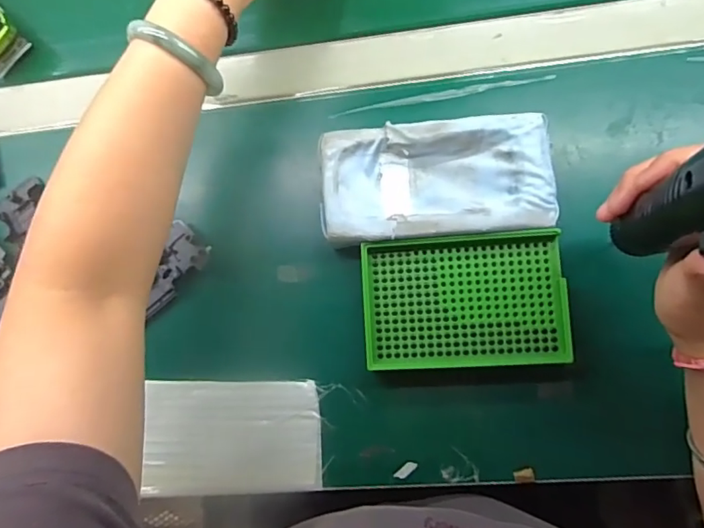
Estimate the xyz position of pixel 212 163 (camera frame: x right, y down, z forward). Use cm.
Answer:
(-13.0, -9.3, 47.7)

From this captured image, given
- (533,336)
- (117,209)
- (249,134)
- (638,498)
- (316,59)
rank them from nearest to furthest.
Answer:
(117,209), (533,336), (316,59), (249,134), (638,498)

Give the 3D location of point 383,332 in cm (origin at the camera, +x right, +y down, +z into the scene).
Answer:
(2.3, 4.9, 36.8)

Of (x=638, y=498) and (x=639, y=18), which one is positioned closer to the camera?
(x=639, y=18)

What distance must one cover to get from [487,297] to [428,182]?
0.304ft

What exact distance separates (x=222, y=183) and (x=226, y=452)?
24.4 cm

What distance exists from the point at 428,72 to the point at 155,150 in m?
0.221

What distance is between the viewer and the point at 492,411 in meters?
0.392

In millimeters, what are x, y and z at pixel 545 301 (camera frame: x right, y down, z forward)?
(135, 26, 357)

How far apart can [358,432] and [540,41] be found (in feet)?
1.048

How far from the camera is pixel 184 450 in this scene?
39.5 centimetres

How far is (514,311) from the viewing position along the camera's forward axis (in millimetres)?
359

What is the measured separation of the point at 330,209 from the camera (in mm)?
365

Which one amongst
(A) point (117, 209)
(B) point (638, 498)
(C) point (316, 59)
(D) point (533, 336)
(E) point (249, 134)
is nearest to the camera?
(A) point (117, 209)

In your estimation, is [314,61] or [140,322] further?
[314,61]

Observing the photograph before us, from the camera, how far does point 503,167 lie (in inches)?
14.06

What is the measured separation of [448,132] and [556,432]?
0.232m

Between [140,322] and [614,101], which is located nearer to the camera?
[140,322]

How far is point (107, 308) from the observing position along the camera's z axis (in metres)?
0.283

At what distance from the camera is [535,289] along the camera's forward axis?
14.15 inches

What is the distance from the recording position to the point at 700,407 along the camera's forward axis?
30.9 centimetres

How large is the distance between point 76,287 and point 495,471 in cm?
31.0

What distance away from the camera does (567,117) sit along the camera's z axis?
0.382 meters
